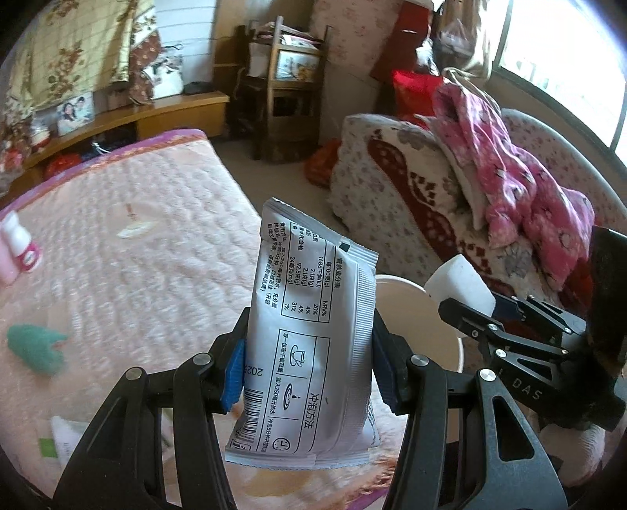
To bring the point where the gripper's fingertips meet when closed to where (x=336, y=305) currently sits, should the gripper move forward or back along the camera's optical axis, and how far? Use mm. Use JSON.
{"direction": "back", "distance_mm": 30}

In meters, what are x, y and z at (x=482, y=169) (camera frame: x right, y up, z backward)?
(0.467, 0.236, -0.501)

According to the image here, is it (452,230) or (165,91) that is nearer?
(452,230)

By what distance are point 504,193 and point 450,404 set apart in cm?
64.8

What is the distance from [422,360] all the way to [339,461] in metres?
0.069

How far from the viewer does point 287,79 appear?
3.587ft

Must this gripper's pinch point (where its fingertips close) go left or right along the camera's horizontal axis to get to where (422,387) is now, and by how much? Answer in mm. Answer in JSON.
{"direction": "right", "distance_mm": 35}

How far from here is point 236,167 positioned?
1.303 metres

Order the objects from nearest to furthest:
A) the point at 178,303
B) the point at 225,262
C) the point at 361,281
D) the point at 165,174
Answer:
the point at 361,281 < the point at 178,303 < the point at 225,262 < the point at 165,174

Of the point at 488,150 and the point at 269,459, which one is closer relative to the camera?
the point at 269,459

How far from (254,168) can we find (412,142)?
3.100ft

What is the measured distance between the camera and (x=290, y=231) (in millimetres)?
109

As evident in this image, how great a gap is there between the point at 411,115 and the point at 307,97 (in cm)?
76.4

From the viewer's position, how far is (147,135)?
967 mm

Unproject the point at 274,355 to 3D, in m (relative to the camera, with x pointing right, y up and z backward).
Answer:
(-0.014, -0.039, -0.088)

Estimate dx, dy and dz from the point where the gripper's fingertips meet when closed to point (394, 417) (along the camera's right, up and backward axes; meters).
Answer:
(0.086, -0.129, -0.065)

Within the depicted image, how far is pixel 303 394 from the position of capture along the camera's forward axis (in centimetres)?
8.5

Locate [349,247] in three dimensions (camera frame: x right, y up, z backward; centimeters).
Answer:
(1.9, 0.4, -11.5)

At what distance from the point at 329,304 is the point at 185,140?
63.2 cm

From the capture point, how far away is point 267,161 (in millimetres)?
1377

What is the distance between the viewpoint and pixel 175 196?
37.0 centimetres

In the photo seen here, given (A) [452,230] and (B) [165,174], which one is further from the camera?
(A) [452,230]

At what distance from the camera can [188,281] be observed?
0.267m

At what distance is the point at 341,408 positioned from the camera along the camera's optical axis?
87 mm

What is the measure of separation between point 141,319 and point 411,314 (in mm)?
476

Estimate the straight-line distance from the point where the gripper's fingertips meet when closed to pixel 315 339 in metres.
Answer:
0.036

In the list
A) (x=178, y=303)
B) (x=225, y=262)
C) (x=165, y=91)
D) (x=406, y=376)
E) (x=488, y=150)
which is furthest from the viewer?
(x=165, y=91)
